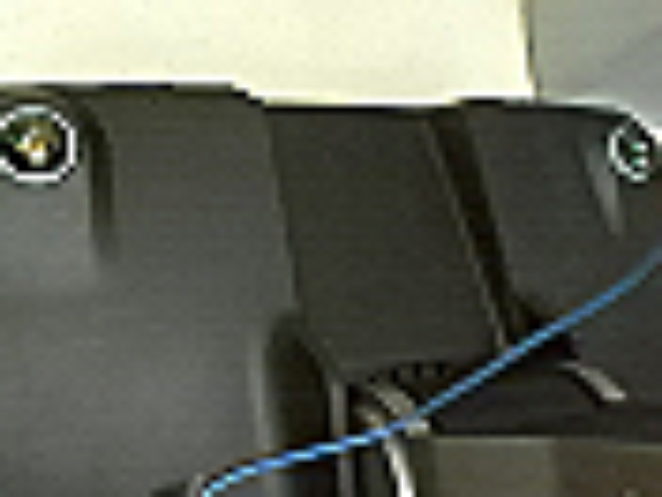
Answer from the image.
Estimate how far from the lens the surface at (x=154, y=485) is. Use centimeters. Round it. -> 42 cm
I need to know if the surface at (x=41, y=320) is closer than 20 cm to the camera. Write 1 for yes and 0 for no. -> 0
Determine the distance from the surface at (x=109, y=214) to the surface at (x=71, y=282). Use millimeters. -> 53 mm
